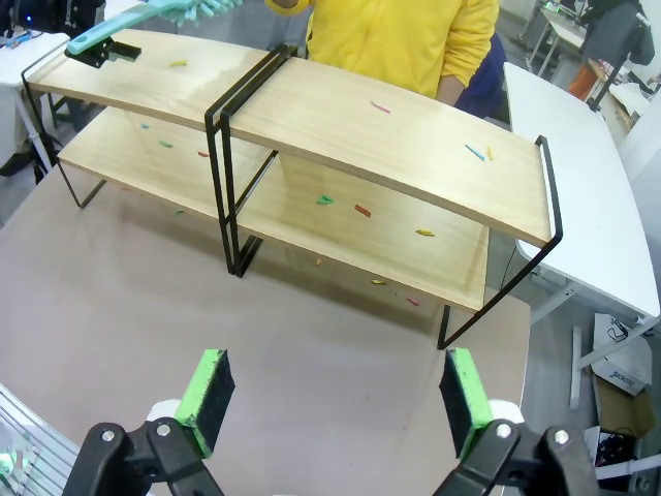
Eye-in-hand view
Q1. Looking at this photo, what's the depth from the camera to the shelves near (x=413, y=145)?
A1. Around 0.417 meters

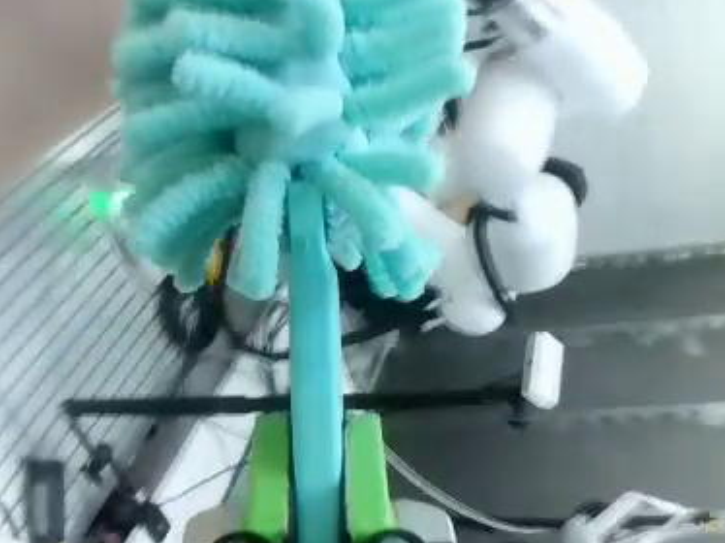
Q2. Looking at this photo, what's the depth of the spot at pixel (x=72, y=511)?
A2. Around 0.920 meters

